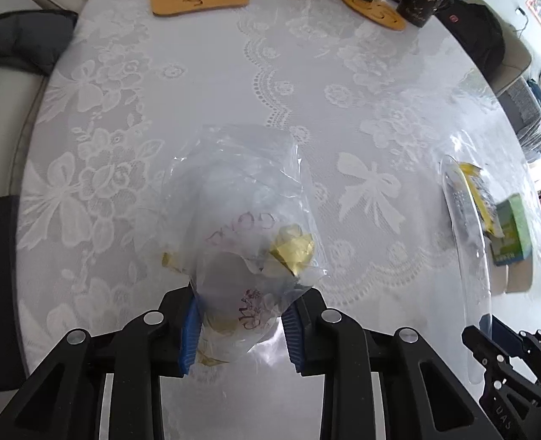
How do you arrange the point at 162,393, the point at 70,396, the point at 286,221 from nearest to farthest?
the point at 70,396 → the point at 286,221 → the point at 162,393

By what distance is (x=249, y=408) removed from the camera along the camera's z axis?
0.155 m

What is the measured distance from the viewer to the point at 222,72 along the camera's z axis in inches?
8.92

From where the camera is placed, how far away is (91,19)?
0.739ft

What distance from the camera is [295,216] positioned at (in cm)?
9.4

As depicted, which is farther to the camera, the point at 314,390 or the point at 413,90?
the point at 413,90

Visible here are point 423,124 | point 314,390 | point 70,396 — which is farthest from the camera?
point 423,124

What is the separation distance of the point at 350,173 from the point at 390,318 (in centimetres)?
12.9

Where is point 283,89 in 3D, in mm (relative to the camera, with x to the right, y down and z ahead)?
(15, -127, 233)

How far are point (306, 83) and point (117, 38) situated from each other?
0.236m

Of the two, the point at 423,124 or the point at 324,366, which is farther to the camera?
the point at 423,124

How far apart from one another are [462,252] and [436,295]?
6.3cm

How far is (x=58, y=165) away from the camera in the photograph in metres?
0.171

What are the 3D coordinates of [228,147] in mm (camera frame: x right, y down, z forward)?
(-17, -31, 106)

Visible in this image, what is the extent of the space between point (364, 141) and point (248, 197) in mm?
188

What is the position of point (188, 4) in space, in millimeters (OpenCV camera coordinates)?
(-100, -289, 248)

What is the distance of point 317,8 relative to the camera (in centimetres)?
29.9

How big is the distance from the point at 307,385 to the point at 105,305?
0.160 meters

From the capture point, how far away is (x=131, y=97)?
0.662 feet

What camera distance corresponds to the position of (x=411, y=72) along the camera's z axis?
0.964ft

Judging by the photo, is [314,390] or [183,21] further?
[183,21]

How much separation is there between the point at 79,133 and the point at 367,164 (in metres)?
0.268

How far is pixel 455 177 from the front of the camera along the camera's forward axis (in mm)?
238
